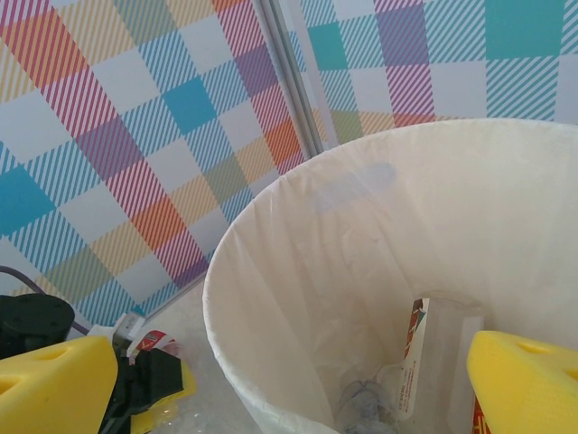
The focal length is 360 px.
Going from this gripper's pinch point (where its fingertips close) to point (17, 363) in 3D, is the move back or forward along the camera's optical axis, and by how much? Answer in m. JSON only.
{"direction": "back", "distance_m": 0.018}

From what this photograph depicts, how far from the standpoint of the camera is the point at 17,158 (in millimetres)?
561

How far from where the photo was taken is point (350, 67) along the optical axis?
68.6 cm

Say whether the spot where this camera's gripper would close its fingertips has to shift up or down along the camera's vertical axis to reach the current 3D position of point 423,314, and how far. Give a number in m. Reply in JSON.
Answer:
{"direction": "down", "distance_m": 0.061}

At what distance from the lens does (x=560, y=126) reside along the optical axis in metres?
0.232

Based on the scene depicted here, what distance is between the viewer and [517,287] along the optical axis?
321 millimetres

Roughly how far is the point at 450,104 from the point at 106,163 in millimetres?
603

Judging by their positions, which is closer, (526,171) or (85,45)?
(526,171)

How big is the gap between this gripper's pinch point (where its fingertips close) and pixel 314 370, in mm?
249

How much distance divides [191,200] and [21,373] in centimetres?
71.3

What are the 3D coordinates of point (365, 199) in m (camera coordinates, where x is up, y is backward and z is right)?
(0.018, -0.336, 0.076)

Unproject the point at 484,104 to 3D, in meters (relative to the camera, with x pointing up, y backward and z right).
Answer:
(0.172, -0.531, 0.301)

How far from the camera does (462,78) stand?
1.746 ft

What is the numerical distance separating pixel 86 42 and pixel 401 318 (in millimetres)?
633

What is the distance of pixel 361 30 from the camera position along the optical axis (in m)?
0.618

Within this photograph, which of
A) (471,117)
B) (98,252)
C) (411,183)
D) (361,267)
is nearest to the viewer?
(411,183)

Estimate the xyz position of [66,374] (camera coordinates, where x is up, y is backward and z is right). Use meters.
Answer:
(-0.034, -0.075, -0.047)

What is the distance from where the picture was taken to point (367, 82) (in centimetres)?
67.7

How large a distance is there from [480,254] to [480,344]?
0.279m

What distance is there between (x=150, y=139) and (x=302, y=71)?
14.52 inches

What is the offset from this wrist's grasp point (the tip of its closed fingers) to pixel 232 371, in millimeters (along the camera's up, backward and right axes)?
(-35, -68, -25)

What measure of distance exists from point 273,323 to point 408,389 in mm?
162

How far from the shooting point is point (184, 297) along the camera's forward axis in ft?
2.294

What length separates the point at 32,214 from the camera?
0.592m

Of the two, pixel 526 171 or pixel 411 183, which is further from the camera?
pixel 411 183

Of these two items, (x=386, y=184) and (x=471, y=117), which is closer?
(x=386, y=184)

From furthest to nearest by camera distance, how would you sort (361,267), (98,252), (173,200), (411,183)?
(173,200)
(98,252)
(361,267)
(411,183)
